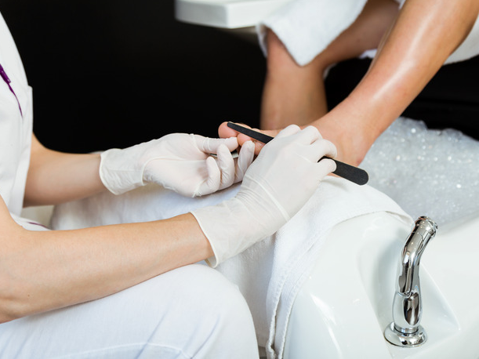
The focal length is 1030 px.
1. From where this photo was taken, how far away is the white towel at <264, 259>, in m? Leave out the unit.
1.156
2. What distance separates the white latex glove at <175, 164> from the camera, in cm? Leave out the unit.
125.7
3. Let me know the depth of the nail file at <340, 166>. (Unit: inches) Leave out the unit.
47.2
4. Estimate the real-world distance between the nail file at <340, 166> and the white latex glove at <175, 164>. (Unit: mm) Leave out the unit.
208
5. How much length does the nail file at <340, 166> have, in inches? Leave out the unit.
6.9
